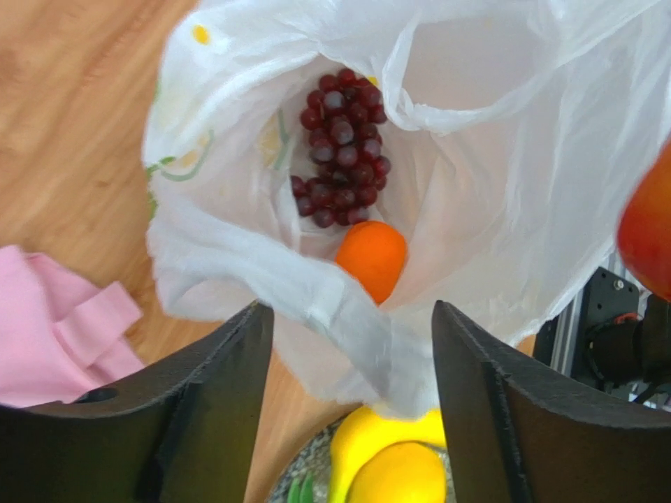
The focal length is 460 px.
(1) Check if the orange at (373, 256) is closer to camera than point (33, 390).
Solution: no
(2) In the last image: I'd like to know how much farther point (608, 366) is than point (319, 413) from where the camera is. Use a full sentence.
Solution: Relative to the camera, point (608, 366) is deeper than point (319, 413) by 62 mm.
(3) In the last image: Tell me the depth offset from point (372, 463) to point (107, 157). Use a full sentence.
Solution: The distance from the camera to point (107, 157) minus the distance to point (372, 463) comes out to 66 mm.
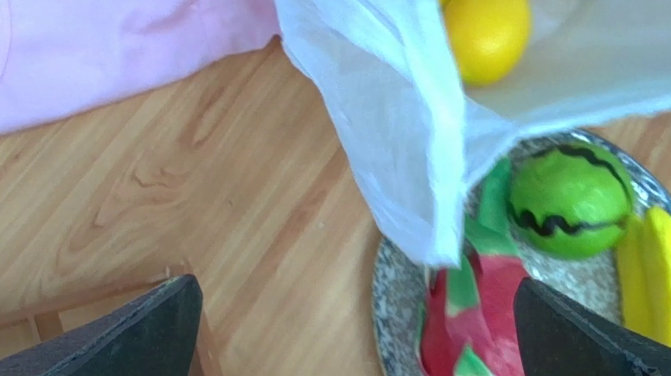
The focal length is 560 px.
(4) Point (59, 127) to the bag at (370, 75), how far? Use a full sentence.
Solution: The vector from point (59, 127) to the bag at (370, 75) has a length of 253 mm.
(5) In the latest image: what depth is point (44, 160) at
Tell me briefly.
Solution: The camera sees point (44, 160) at a depth of 382 mm.
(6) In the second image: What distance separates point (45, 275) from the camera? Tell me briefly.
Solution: In camera coordinates, point (45, 275) has a depth of 369 mm.
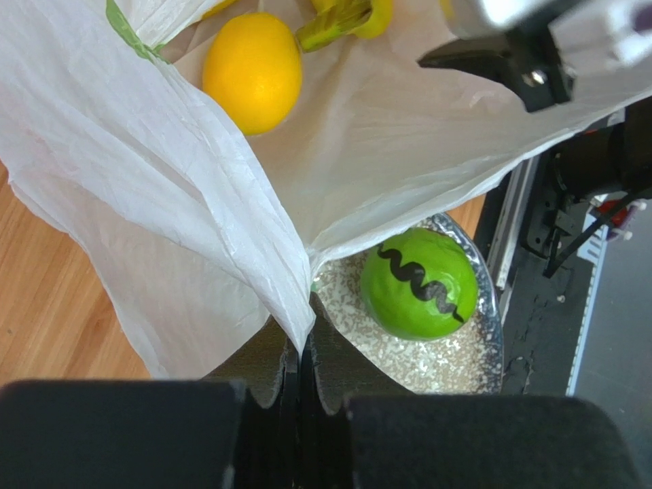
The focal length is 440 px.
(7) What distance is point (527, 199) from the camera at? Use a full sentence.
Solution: The estimated depth of point (527, 199) from the camera is 447 mm.
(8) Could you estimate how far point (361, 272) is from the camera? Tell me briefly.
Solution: The distance between the lens and point (361, 272) is 330 mm.
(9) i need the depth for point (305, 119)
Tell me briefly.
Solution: Measured from the camera, point (305, 119) is 341 mm away.
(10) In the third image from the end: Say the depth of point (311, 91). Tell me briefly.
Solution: Point (311, 91) appears at a camera distance of 436 mm.
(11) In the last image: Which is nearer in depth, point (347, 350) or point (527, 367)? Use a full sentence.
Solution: Of point (347, 350) and point (527, 367), nearest the camera position is point (347, 350).
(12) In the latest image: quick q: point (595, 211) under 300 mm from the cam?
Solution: no
